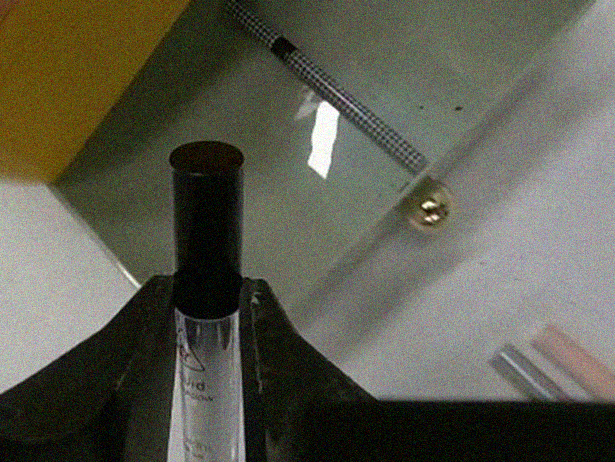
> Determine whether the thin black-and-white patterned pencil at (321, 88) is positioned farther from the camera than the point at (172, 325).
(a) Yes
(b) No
(a)
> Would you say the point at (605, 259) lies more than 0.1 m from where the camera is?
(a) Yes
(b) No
(a)
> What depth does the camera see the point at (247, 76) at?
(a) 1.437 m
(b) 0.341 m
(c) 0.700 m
(b)
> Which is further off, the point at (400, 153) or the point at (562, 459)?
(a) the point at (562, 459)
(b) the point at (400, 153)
(b)
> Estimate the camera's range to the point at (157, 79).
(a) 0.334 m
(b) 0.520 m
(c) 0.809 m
(a)
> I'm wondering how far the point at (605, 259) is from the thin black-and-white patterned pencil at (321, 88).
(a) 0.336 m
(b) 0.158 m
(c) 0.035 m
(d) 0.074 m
(b)
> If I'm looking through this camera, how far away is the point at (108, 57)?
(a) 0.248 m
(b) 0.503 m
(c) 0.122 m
(a)
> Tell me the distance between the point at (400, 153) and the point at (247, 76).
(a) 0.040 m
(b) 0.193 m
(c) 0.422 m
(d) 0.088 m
(d)
